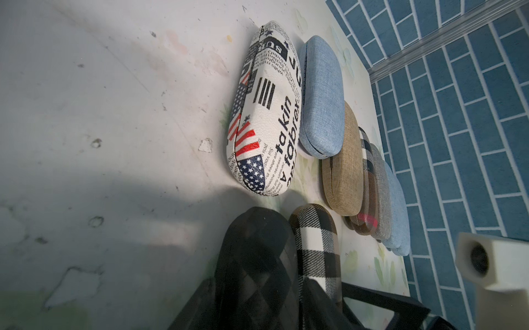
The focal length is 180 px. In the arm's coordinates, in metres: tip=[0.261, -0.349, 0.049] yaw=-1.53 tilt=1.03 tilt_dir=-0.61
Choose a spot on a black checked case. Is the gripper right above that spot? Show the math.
Black checked case: at (257, 243)
Where the gripper would land: (258, 281)
Gap right in the picture ≈ 0.002 m
Gap up in the picture ≈ 0.018 m
Picture right, in the arm's axes = (cos(yaw), sin(yaw)) = (cos(-1.53), sin(-1.53)) = (0.041, -0.999)
Picture up, in the arm's axes = (-sin(yaw), cos(yaw)) = (0.999, 0.041)
Move = gap right × picture right + gap up × picture up = 0.002 × (0.041, -0.999) + 0.018 × (0.999, 0.041) = (0.018, -0.001) m
Goal = tip + move = (0.261, -0.349) + (0.018, -0.001) = (0.279, -0.350) m
Distance to move = √(0.018² + (-0.001)²) = 0.018 m
Lined up (within 0.02 m)? 0.018 < 0.02, so yes
